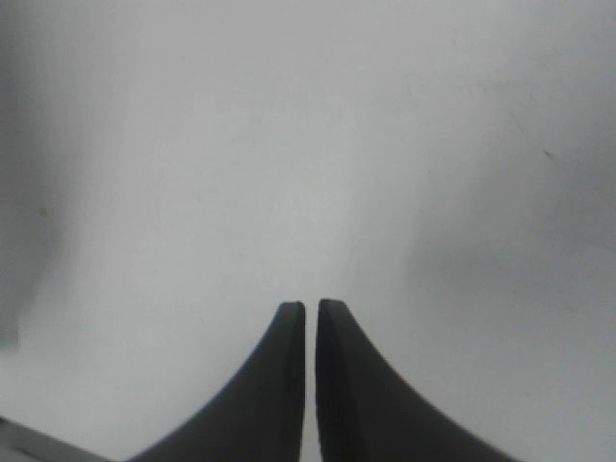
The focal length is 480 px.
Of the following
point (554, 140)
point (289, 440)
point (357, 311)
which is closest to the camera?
point (289, 440)

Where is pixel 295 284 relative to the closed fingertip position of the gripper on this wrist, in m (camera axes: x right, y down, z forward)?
(-0.006, 0.002, 0.103)

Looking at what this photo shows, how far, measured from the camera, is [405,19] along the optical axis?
203 millimetres

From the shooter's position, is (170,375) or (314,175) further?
(170,375)

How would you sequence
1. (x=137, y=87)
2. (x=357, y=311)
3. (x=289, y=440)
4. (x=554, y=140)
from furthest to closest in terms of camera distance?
(x=137, y=87) > (x=357, y=311) > (x=554, y=140) > (x=289, y=440)

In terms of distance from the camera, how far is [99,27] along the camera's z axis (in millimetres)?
243

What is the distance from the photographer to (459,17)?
19.8 cm

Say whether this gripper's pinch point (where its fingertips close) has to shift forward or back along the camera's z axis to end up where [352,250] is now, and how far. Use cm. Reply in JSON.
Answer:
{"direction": "forward", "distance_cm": 9.5}

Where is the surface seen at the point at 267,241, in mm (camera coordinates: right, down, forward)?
(-19, 13, 226)

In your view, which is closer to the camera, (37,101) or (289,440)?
(289,440)

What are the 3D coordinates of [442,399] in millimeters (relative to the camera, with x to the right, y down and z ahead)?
(59, 81, 211)

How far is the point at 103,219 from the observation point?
0.250 m

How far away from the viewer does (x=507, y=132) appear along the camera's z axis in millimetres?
196

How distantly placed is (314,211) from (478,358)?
3.71 inches

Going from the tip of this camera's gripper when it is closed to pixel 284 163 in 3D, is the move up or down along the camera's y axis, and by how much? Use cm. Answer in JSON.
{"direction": "up", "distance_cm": 5.4}

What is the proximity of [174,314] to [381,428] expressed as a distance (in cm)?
19.3

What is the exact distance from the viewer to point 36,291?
0.263 m

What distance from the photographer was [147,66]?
0.778 feet

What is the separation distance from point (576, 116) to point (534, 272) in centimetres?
6.3

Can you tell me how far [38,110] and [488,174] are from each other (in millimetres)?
226

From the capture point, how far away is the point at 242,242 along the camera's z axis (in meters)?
0.229

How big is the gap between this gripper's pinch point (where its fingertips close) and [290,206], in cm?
10.7

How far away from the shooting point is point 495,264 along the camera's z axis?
0.658ft

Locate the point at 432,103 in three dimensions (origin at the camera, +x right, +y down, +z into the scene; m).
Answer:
(0.053, -0.046, 0.203)

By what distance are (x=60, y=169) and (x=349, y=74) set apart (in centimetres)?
15.9

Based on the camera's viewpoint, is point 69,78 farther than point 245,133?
Yes

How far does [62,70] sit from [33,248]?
96 millimetres
